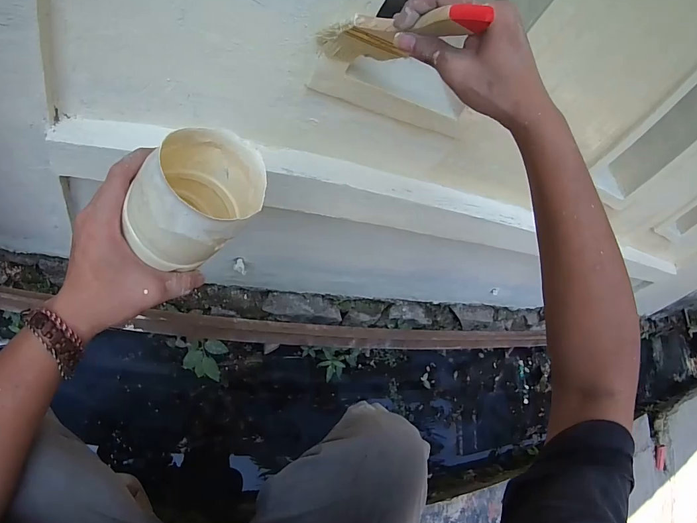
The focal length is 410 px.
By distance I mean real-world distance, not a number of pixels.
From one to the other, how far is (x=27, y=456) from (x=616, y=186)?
0.90m

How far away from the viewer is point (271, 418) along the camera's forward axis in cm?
96.8

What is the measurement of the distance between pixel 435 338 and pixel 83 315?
28.11 inches

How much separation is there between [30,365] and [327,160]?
40.0 centimetres

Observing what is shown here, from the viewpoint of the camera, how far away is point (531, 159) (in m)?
0.26

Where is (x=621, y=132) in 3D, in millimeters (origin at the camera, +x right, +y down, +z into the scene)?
(417, -178, 484)

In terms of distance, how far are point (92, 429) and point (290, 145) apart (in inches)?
30.78

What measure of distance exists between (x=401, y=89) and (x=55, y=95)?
14.99 inches

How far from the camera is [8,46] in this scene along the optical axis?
0.24 m

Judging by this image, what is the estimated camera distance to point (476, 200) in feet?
1.95

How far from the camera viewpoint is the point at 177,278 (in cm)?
28.7

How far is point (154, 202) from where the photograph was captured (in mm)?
228

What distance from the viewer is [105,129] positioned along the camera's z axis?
15.02 inches

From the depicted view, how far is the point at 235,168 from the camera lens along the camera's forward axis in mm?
301

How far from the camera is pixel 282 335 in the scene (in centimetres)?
69.7

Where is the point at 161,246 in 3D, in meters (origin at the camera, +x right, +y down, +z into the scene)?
(-0.124, -0.009, 0.252)

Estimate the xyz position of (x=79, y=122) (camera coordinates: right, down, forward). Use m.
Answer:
(-0.299, -0.159, 0.369)
